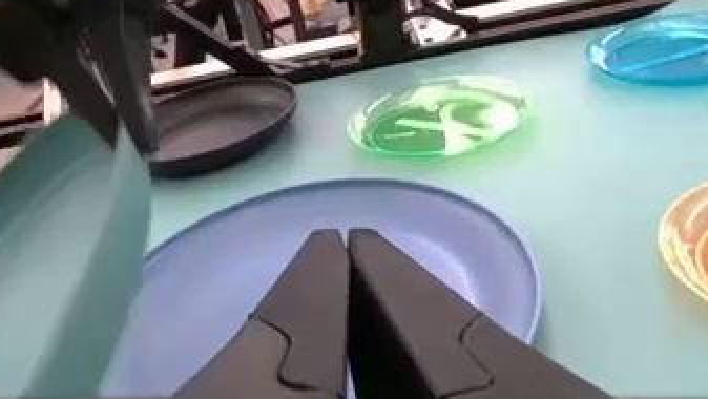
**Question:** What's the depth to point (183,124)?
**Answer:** 0.726 m

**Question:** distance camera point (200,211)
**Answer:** 0.550 m

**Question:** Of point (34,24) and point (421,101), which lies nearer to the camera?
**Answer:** Point (34,24)

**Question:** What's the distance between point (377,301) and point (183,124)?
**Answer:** 0.676 m

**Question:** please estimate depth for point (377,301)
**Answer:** 0.083 m

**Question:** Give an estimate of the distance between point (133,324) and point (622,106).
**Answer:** 0.415 m

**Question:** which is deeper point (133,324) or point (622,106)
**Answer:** Point (622,106)

